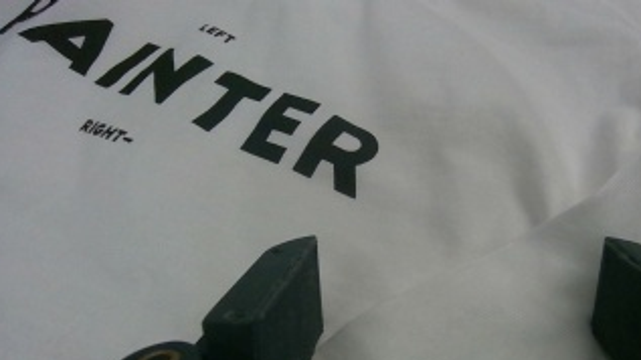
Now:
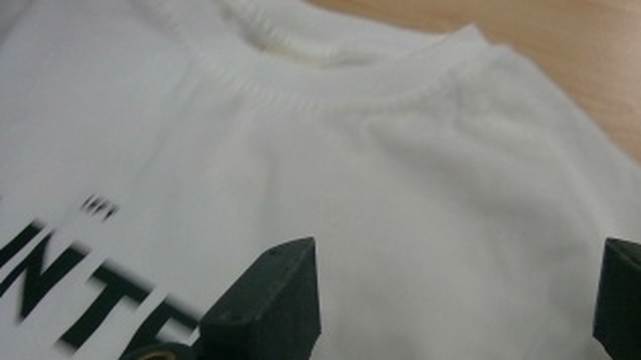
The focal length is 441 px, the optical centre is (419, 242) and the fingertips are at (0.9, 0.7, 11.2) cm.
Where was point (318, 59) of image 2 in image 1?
out of view
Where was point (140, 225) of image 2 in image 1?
[256, 48]
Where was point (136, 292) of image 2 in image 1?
[255, 93]
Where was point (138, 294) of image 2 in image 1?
[256, 95]
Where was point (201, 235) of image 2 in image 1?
[310, 56]
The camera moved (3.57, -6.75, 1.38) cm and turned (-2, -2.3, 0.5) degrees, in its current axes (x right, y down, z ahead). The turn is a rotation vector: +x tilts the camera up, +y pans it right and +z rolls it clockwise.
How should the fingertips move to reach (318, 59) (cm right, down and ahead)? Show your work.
Match in image 1: out of view, so can't triangulate
Depth ≈ 17.4 cm
Right of the camera = (x - centre x) · depth / focal length = (318 - 419) · 17.4 / 441 = -4.0 cm
Down from the camera = (y - centre y) · depth / focal length = (59 - 242) · 17.4 / 441 = -7.2 cm
Offset = (right, down, depth) - fingertips = (-4.0, -7.2, 17.4) - (0.9, 0.7, 11.2) = (-4.9, -7.9, 6.2) cm
Between the fingers? no
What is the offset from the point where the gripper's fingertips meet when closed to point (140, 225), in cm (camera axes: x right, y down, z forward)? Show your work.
Match in image 1: (256, 48)
Lens distortion: small
Corrected for the turn = (256, 48) rotated by (2, 2.3, -0.5) degrees = (272, 34)
Disparity in y = 34 - 225 = -191 px
Pixels from centre = 34 - 242 = -208 px
Depth = (focal length · move down - pixels from centre · move ahead) / disparity = (441 · (-6.75) - (-208) · 1.38) / (-191) = (-2976.75 - (-287.04)) / (-191) = -2689.71 / (-191) = 14.1 cm
Right of the camera = (x - centre x) · depth / focal length = (140 - 419) · 14.1 / 441 = -8.9 cm
Down from the camera = (y - centre y) · depth / focal length = (225 - 242) · 14.1 / 441 = -0.5 cm
Offset = (right, down, depth) - fingertips = (-8.9, -0.5, 14.1) - (0.9, 0.7, 11.2) = (-9.8, -1.2, 2.9) cm
Between the fingers? no
